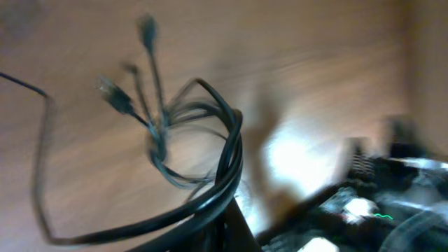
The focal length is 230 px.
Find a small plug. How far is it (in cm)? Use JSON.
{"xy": [114, 94], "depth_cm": 32.6}
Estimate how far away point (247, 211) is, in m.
0.468
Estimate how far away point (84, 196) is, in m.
0.317
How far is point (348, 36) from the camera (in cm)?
58.6
